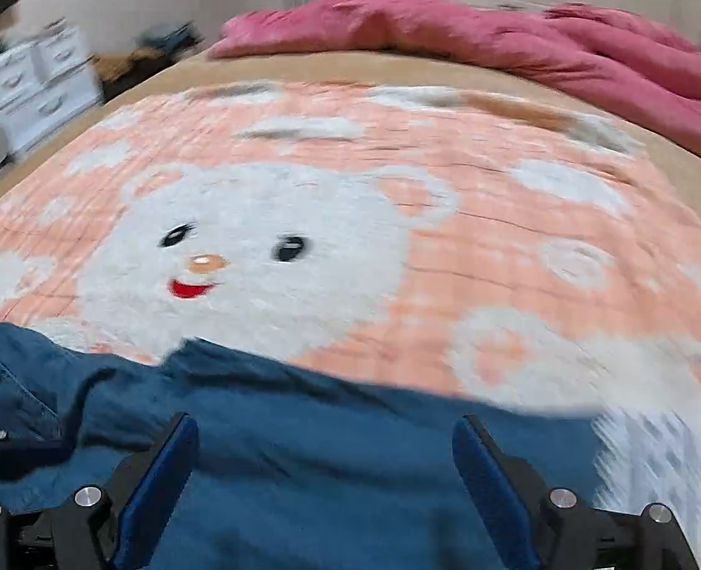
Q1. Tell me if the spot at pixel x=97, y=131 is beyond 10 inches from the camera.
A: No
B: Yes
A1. B

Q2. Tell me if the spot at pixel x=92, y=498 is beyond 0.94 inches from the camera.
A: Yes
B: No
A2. A

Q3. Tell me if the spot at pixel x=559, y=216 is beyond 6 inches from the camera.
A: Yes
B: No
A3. A

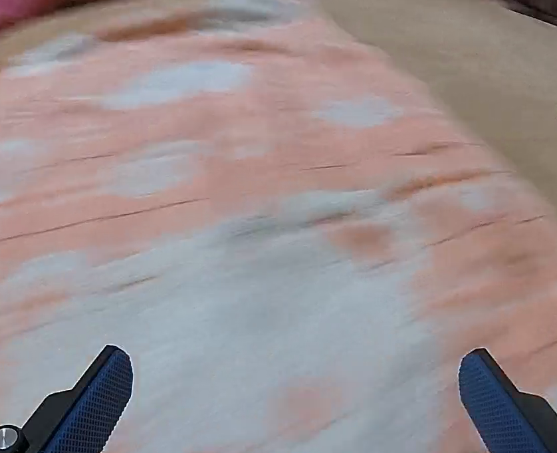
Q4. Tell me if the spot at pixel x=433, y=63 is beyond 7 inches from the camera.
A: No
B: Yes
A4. B

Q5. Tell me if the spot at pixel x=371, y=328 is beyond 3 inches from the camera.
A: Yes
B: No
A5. A

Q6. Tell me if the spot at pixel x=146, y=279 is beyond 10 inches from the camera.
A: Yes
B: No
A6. B

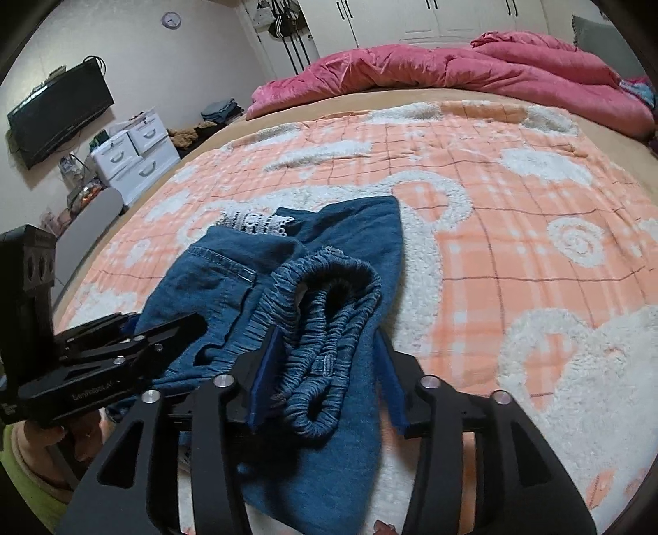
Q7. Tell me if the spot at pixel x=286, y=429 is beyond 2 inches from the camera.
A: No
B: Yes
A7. B

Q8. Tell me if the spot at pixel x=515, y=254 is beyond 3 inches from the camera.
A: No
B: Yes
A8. B

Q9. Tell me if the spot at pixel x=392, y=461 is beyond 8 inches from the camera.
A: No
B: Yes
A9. A

